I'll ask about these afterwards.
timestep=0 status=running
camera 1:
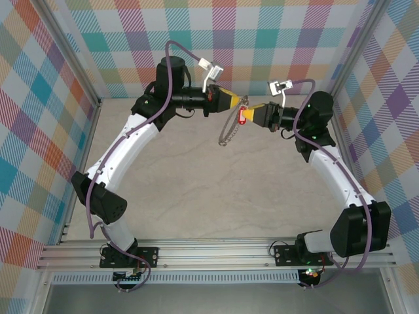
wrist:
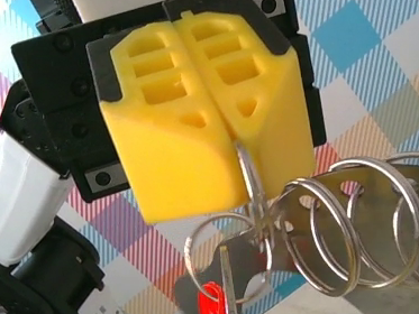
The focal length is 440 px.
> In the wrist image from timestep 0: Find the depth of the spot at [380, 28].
0.747 m
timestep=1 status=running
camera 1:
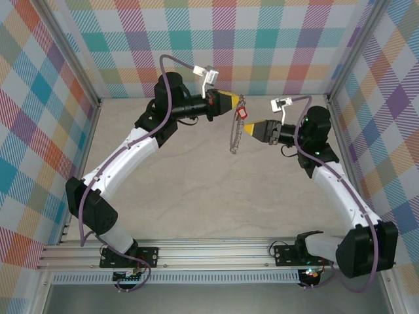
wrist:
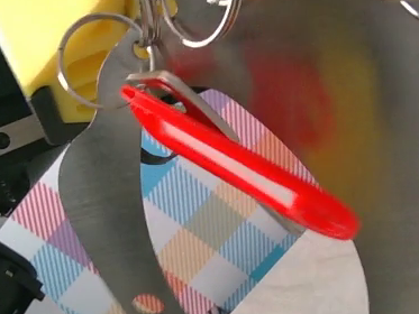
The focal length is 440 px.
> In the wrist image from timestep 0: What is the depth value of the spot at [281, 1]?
0.169 m
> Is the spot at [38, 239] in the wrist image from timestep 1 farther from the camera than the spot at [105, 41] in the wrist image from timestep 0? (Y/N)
Y
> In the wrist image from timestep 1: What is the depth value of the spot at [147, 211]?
0.804 m
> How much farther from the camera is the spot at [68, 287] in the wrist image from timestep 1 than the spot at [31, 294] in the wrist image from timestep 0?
0.379 m
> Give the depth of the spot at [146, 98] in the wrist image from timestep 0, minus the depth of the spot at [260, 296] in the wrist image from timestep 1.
-0.652 m
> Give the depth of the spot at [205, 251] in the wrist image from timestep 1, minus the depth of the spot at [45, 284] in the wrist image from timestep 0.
0.402 m
